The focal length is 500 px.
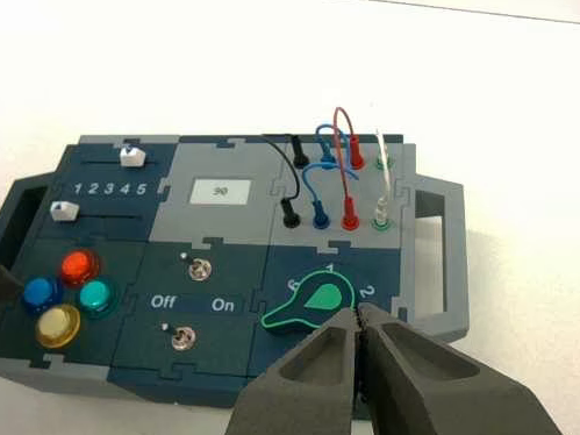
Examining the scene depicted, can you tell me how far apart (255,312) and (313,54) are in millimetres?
378

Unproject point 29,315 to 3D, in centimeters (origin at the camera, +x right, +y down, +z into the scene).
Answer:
(-19.7, 7.5, 38.5)

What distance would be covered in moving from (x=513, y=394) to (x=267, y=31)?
63.6cm

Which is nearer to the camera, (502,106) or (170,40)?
(502,106)

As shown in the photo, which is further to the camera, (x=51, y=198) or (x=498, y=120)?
(x=498, y=120)

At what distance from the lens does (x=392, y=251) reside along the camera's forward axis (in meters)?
0.358

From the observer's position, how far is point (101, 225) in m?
0.419

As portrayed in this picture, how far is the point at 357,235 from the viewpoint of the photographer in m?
0.371

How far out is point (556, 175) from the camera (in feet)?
1.529

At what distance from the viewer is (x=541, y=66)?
542 millimetres

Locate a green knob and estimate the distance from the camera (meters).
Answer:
(310, 296), 0.329 meters

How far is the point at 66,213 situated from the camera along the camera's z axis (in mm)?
419

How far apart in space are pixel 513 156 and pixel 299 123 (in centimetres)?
22.9

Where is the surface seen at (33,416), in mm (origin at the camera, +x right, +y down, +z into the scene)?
(-221, 173, 433)

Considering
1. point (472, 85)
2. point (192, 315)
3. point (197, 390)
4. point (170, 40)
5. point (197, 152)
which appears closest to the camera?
point (197, 390)

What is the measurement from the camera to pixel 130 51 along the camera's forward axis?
67.7cm

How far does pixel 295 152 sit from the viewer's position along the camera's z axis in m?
0.416

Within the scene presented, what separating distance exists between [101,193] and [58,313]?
0.113 metres
